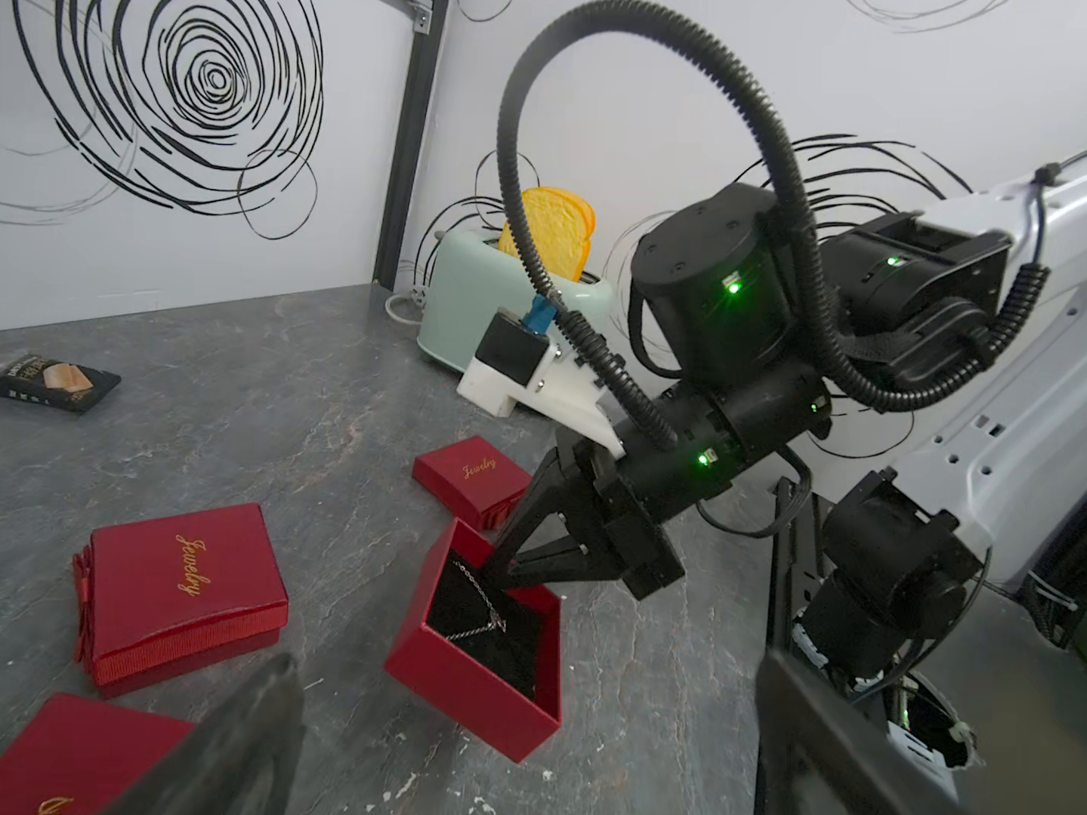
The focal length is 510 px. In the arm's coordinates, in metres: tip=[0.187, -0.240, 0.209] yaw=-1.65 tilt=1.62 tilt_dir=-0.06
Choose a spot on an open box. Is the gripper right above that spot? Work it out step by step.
Open box: pixel (475, 678)
Where the gripper would land: below the image
Offset right in the image ≈ 0.013 m
Offset up in the image ≈ 0.088 m
Image right, in the arm's axes = (cos(yaw), sin(yaw)) = (cos(-1.65), sin(-1.65)) = (-0.079, -0.997)
Image up, in the arm's axes = (-sin(yaw), cos(yaw)) = (0.997, -0.079)
Move = offset right × image right + offset up × image up = 0.013 × (-0.079, -0.997) + 0.088 × (0.997, -0.079) = (0.087, -0.020) m
New position = tip + move = (0.187, -0.240) + (0.087, -0.020) = (0.274, -0.260) m
Length of the move = √(0.087² + (-0.020)²) = 0.089 m
Lined up (within 0.02 m)? 0.089 ≥ 0.02, so no
